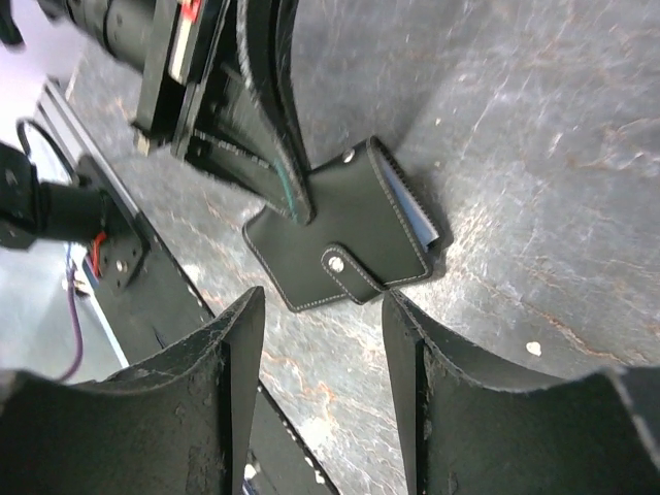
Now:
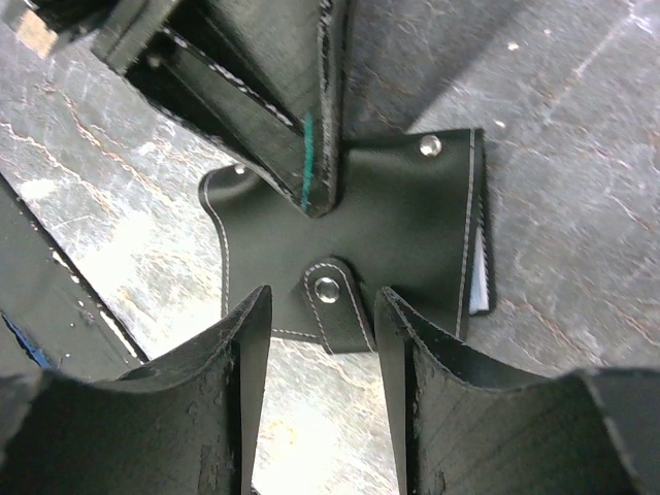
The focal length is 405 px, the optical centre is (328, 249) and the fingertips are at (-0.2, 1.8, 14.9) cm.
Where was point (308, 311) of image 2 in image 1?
[332, 282]
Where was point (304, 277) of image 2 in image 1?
[321, 263]
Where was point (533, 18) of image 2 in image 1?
[445, 104]
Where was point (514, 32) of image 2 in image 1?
[436, 114]
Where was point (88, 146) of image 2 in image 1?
[213, 218]
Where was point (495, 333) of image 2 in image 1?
[452, 295]
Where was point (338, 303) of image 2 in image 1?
[346, 270]
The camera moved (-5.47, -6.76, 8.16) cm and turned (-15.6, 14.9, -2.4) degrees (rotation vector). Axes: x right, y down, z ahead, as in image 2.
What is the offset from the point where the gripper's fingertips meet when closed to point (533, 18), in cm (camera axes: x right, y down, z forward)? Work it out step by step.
Match in image 1: (445, 104)
Lens distortion: small
Without the rotation = (445, 104) rotated by (15.6, -14.9, 2.4) degrees = (354, -24)
Parallax in x = 354 - 533 = -179 px
Pixels from centre = 354 - 328 = 26 px
Depth = (focal length × move right - pixels from centre × move ahead) / parallax = (405 × (-5.47) - 26 × 8.16) / (-179) = (-2215.35 - 212.16) / (-179) = -2427.51 / (-179) = 13.6 cm
Right of the camera ≈ 7.0 cm
Down from the camera ≈ -7.9 cm
From the fingertips = (right, down, depth) - fingertips = (7.0, -7.9, 13.6) - (-0.2, 1.8, 14.9) = (7.2, -9.7, -1.3) cm
Would closing now pinch that exact spot? no
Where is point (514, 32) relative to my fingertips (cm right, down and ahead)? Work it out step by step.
Match in image 1: (436, 114)
Lens distortion: small
Without the rotation = (436, 114) rotated by (15.6, -14.9, 2.4) degrees = (343, -13)
Parallax in x = 343 - 514 = -171 px
Pixels from centre = 343 - 328 = 15 px
Depth = (focal length × move right - pixels from centre × move ahead) / parallax = (405 × (-5.47) - 15 × 8.16) / (-171) = (-2215.35 - 122.4) / (-171) = -2337.75 / (-171) = 13.7 cm
Right of the camera = (x - centre x) × depth / focal length = (514 - 328) × 13.7 / 405 = 6.3 cm
Down from the camera = (y - centre y) × depth / focal length = (32 - 249) × 13.7 / 405 = -7.3 cm
From the fingertips = (right, down, depth) - fingertips = (6.3, -7.3, 13.7) - (-0.2, 1.8, 14.9) = (6.5, -9.1, -1.2) cm
Would closing now pinch that exact spot? no
